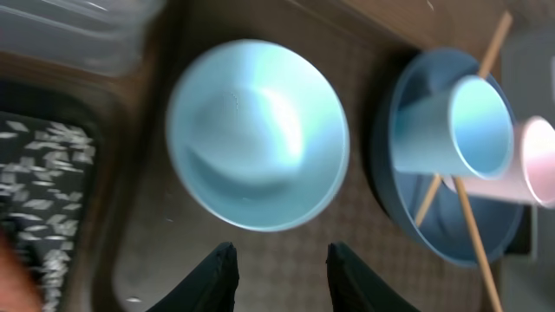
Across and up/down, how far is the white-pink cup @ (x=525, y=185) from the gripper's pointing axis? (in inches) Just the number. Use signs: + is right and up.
8.1, -2.0

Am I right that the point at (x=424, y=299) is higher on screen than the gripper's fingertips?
no

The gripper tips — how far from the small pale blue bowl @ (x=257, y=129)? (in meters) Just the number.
0.140

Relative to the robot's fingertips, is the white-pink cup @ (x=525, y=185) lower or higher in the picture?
higher

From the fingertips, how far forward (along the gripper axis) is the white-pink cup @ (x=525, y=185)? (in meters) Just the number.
0.128

